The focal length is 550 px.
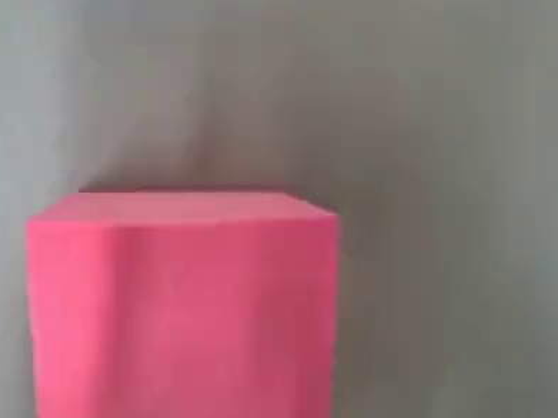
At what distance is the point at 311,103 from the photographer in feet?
0.554

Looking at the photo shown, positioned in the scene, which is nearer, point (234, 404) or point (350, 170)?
point (234, 404)

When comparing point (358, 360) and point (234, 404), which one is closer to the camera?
point (234, 404)

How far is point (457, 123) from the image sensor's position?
179mm

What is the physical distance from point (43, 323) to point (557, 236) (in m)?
0.165

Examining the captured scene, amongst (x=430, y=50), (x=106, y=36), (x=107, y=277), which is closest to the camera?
(x=107, y=277)

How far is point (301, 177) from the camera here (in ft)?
0.560

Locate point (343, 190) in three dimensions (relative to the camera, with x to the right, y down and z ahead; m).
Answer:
(0.019, -0.005, 0.174)

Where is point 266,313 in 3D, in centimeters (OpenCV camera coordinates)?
(-0.3, 2.0, 10.4)

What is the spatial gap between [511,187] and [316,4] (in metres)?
0.085

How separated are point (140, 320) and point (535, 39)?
0.493 ft

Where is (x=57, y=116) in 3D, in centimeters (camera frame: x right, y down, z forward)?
(-6.3, -2.6, 15.3)

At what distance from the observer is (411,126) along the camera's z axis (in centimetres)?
17.6

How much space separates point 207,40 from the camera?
0.160m

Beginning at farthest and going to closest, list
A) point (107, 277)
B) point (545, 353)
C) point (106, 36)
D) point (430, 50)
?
point (545, 353)
point (430, 50)
point (106, 36)
point (107, 277)

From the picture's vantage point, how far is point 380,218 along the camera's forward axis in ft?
0.582

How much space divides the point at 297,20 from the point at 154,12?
41mm

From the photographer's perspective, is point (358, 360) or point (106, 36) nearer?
point (106, 36)

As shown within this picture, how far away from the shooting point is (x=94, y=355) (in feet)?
0.323

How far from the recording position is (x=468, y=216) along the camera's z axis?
184 millimetres

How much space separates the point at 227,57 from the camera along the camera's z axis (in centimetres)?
16.2

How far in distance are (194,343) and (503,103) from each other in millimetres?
130

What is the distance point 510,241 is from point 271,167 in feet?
0.273
